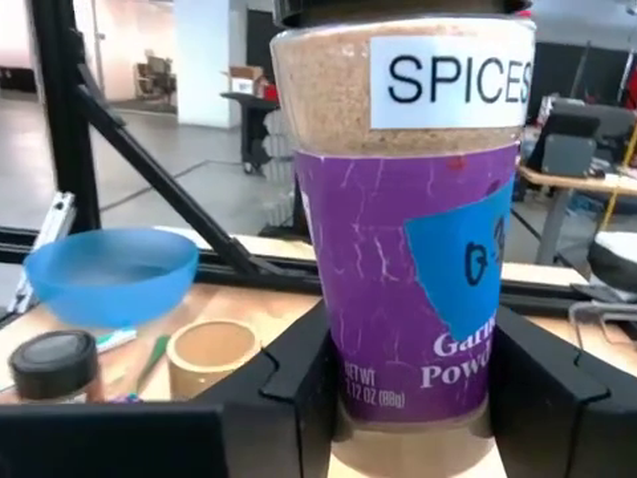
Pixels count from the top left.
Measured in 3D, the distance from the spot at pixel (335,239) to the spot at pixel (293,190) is 2.6 meters.
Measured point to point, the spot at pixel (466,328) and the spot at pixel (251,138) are 3.9 meters apart.
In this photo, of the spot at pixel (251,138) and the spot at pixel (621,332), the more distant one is the spot at pixel (251,138).
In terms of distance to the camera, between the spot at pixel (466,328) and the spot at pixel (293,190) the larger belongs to the spot at pixel (293,190).
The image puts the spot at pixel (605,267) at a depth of 1.6 meters.
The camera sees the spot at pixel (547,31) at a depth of 4.2 meters.
